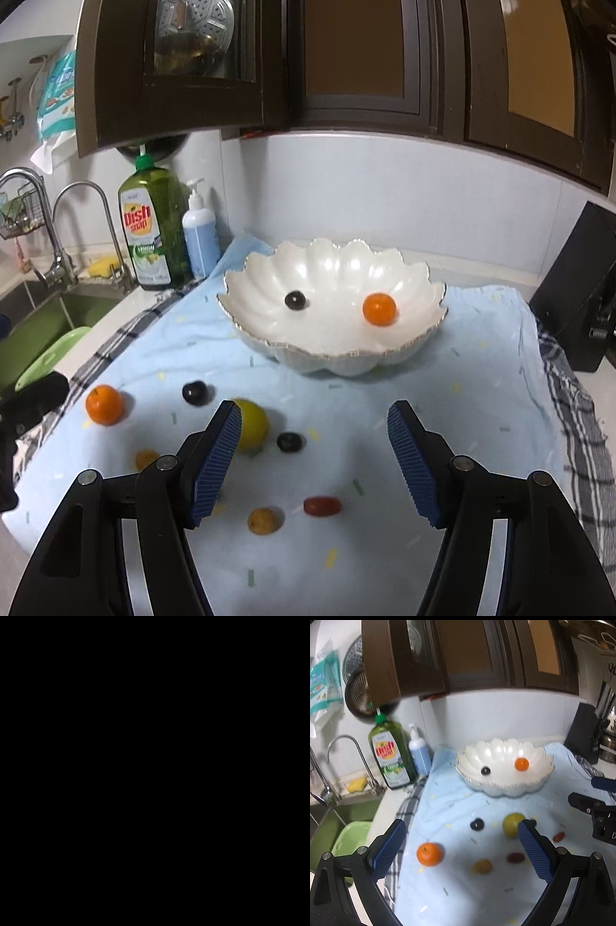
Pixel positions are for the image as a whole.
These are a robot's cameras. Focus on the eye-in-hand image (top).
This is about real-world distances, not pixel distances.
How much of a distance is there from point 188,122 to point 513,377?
495 mm

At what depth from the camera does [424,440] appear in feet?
0.273

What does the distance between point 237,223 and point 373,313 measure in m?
0.306

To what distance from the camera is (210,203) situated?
50.1 cm

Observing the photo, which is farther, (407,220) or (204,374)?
(407,220)

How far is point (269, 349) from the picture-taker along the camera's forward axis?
278 millimetres

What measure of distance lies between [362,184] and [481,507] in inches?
17.70

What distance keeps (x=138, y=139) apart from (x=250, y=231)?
300 mm

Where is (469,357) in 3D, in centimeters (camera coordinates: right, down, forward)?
(20.2, 6.0, 32.4)

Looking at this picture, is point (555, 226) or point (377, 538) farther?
point (555, 226)

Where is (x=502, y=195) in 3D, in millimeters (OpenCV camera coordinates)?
(307, -186, 368)

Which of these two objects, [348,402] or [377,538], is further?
[348,402]

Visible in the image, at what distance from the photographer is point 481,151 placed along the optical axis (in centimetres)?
36.3

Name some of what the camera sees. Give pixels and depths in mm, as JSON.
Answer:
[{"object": "scalloped bowl", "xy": [263, 327], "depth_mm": 369}]

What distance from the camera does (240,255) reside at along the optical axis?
1.653ft

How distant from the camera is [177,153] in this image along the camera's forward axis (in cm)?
45.4

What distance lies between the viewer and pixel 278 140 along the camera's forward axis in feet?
1.356

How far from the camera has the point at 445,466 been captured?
0.070 meters
